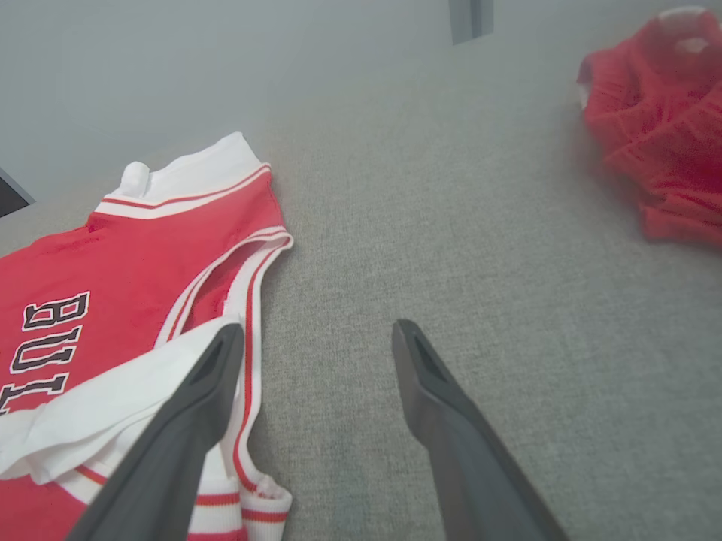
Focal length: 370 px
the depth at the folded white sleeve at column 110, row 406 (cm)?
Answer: 16.1 centimeters.
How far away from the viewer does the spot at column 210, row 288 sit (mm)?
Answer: 203 millimeters.
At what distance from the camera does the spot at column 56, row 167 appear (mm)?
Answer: 695 millimeters.
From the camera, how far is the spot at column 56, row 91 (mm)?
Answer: 587 millimeters.
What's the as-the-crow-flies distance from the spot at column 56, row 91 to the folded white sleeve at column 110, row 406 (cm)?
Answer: 71.7 centimeters.
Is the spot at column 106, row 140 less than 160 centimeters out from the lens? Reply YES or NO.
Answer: YES.
